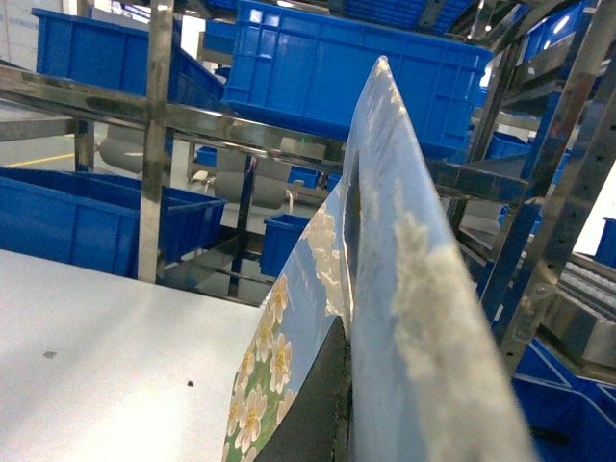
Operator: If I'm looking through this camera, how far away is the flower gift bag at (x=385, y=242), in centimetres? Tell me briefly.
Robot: 7.7cm, roughly.
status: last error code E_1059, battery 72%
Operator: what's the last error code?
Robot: the last error code is E_1059.
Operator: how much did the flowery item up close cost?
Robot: i can't tell what it cost from a photo.
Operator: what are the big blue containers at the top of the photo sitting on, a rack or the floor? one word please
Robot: rack
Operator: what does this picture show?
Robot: a pale blue item with a flower pattern is right up close to the camera, with a white surface and metal racks holding blue bins behind it.
